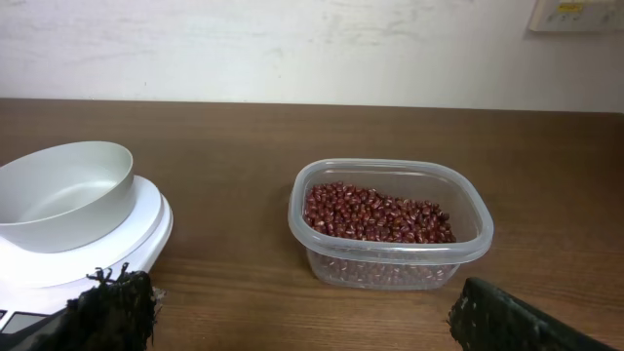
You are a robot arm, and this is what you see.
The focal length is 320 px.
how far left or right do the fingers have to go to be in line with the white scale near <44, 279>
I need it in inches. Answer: 8 left
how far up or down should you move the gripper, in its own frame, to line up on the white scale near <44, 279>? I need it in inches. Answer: 4 down
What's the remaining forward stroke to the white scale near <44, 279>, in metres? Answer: 0.12
